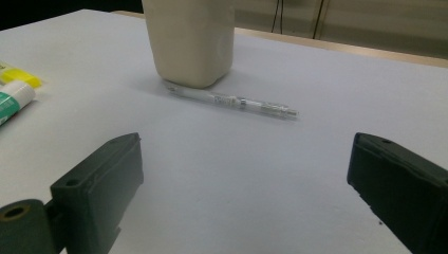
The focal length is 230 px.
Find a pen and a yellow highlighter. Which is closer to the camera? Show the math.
Pen: pixel (274, 109), depth ≈ 23.7 cm
Yellow highlighter: pixel (12, 73), depth ≈ 28.0 cm
Comparison: 23.7 < 28.0
Closer to the camera: pen
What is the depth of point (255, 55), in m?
0.355
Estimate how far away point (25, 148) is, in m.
0.199
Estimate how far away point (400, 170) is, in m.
0.069
